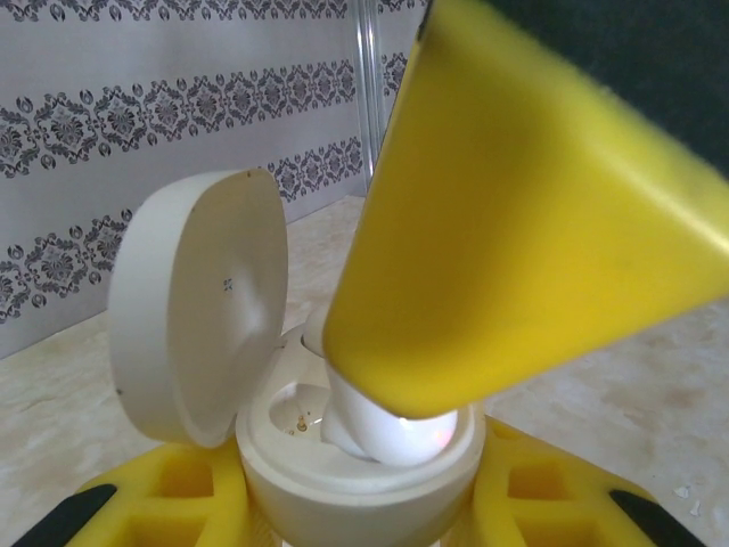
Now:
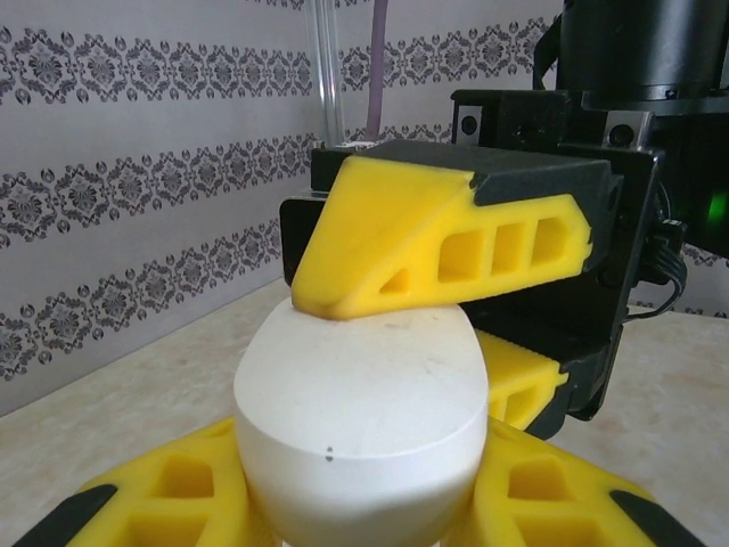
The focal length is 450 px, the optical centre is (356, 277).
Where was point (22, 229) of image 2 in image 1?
[66, 151]
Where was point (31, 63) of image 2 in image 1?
out of view
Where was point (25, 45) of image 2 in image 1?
out of view
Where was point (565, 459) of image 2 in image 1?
on the gripper
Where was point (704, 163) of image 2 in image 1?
out of view
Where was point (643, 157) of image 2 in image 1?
out of view
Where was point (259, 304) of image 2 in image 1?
[296, 235]
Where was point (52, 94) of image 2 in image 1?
[86, 10]
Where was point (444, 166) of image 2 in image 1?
moved
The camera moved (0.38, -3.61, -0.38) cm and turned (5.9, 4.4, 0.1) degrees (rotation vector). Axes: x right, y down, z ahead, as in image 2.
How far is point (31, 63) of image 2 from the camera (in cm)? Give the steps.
In image 1: out of view, so can't triangulate
Depth ≈ 44.8 cm
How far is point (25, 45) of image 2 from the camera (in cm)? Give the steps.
In image 1: out of view, so can't triangulate
Depth ≈ 44.2 cm
